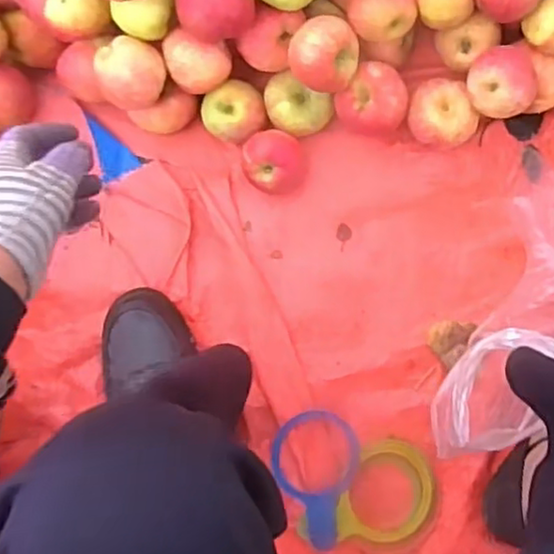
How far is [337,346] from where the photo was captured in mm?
716

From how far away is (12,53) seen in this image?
0.731m

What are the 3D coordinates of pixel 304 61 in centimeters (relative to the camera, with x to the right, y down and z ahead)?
(2.8, -20.5, 62.3)

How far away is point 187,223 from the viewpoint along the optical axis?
0.726 metres

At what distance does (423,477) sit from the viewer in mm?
685

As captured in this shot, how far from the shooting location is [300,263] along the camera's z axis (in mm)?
729

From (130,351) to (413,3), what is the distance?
0.435 meters

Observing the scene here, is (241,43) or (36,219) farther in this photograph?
(241,43)

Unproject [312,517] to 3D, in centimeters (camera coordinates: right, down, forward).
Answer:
(4.0, 23.2, 68.8)

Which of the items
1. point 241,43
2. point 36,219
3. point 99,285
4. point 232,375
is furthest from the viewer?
point 99,285

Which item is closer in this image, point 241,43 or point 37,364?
point 241,43

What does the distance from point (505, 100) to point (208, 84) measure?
29.4 cm

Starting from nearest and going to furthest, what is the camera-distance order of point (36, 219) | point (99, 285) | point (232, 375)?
point (36, 219)
point (232, 375)
point (99, 285)

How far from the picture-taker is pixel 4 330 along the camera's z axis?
0.434 meters

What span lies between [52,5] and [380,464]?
0.541m

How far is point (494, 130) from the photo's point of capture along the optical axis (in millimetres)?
710

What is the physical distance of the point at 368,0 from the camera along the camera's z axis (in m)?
0.608

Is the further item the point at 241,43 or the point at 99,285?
the point at 99,285

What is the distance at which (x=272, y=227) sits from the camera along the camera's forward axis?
0.732 m

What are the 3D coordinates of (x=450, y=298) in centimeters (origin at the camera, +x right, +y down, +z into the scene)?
(18.9, 2.2, 70.9)

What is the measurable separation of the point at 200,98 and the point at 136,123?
0.241 ft

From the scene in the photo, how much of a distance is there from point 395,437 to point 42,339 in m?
0.376

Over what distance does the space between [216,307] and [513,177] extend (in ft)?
1.145
